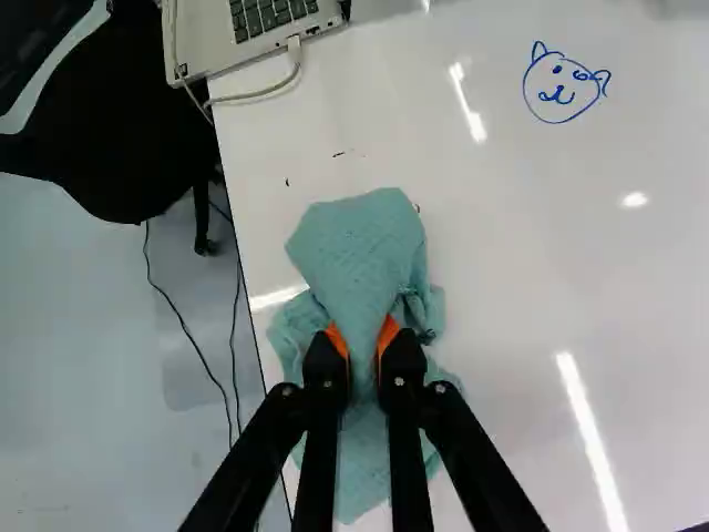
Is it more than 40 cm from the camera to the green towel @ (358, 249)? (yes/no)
No
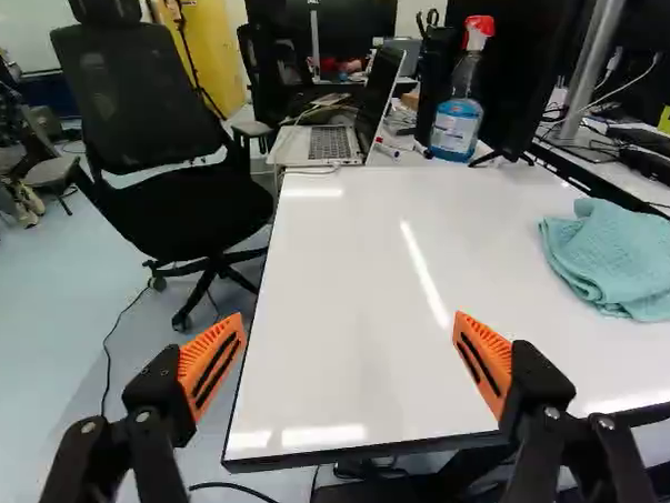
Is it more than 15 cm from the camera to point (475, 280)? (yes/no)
Yes
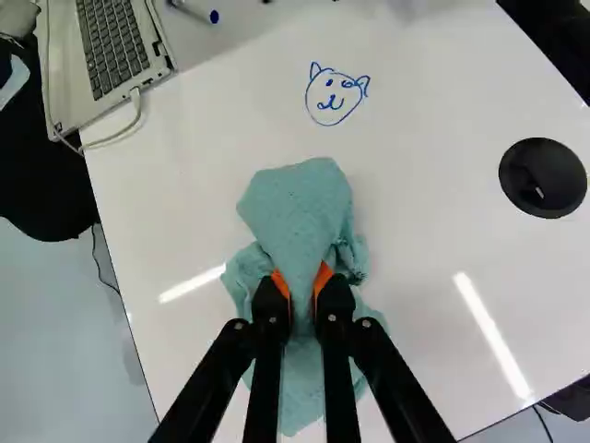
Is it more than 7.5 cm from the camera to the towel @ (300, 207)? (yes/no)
Yes
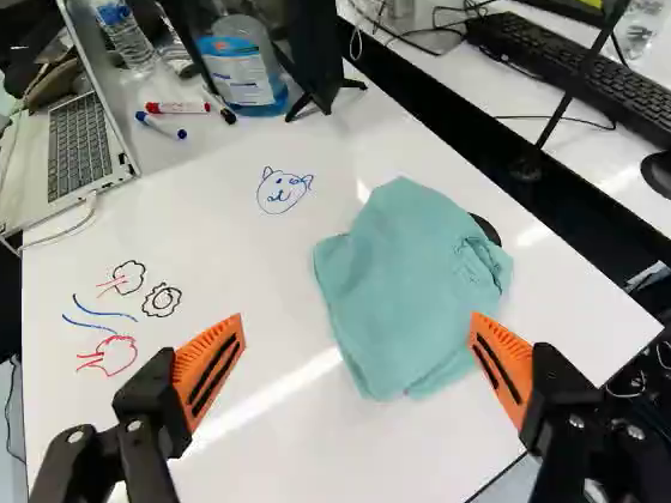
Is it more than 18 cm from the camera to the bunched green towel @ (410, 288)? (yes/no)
Yes
